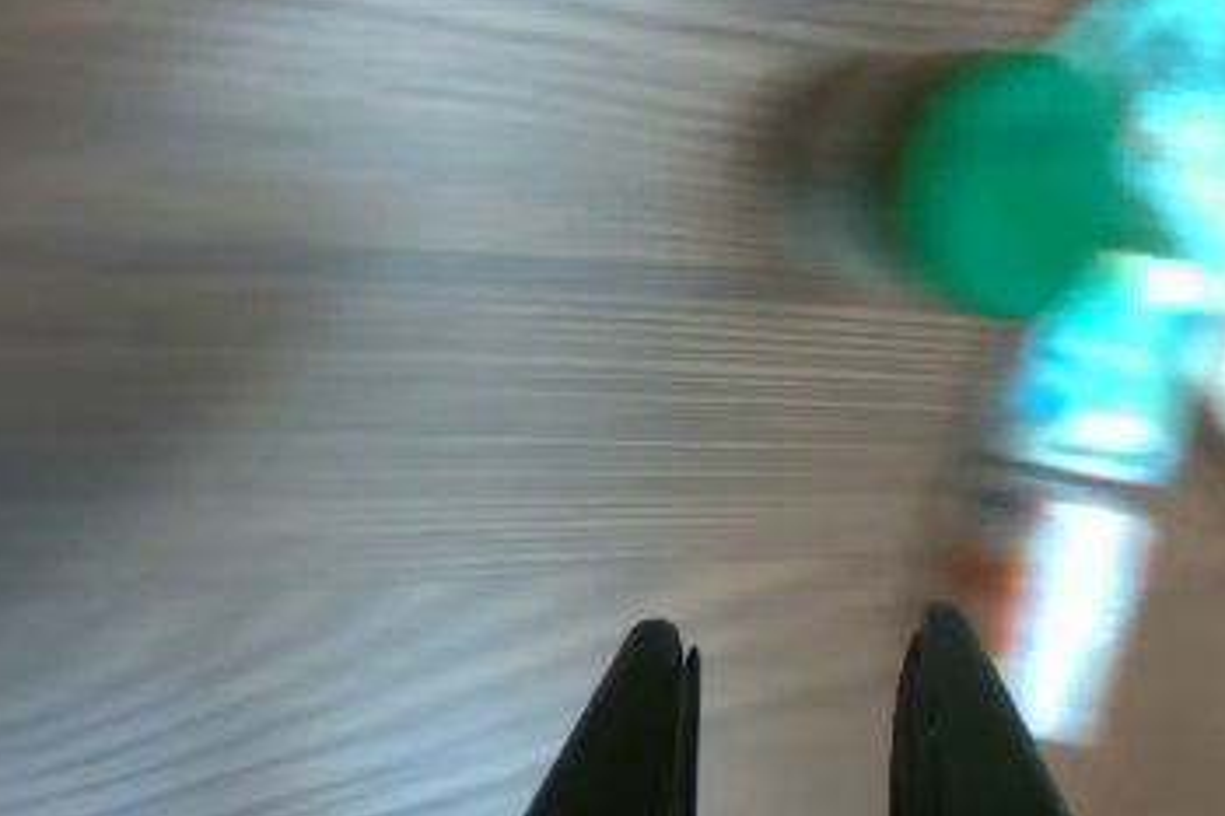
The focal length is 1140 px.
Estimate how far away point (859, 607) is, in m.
0.37
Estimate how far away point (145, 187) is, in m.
0.27
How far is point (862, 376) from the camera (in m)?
0.36
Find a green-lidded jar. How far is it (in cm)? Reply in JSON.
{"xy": [953, 152], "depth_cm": 26.0}
